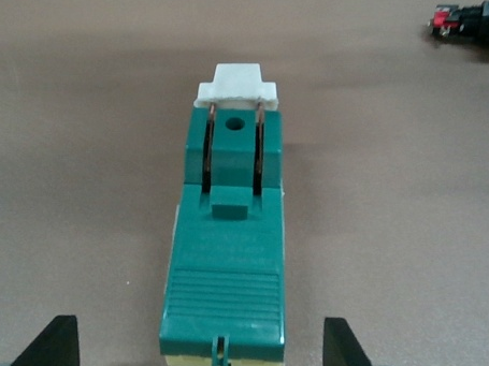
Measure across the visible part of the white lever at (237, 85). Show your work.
Physical size ≈ 3.5 cm
Edges: (200, 85), (276, 87)
Apparent size = √((276 - 200)² + (87 - 85)²) = 76 px
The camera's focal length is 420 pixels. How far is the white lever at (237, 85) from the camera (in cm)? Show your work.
Depth = focal length × physical size / apparent size = 420 × 3.5 / 76 = 19.3 cm
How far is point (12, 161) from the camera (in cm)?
23.3
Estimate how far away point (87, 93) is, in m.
0.273
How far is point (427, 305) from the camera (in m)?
0.176
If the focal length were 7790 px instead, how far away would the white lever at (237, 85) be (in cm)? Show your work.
Depth = focal length × physical size / apparent size = 7790 × 3.5 / 76 = 358.8 cm
